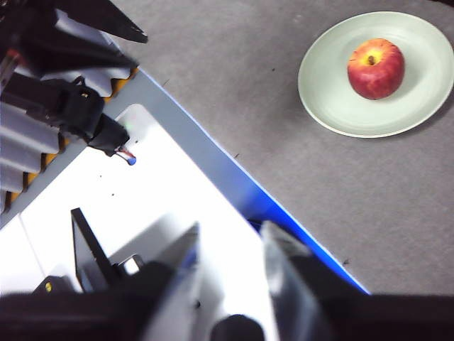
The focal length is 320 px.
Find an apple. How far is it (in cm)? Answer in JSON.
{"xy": [376, 67], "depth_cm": 39.5}
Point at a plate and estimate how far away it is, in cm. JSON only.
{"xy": [328, 96], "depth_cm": 48.0}
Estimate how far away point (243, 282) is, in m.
0.44
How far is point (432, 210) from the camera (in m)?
0.39
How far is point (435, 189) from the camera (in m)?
0.39
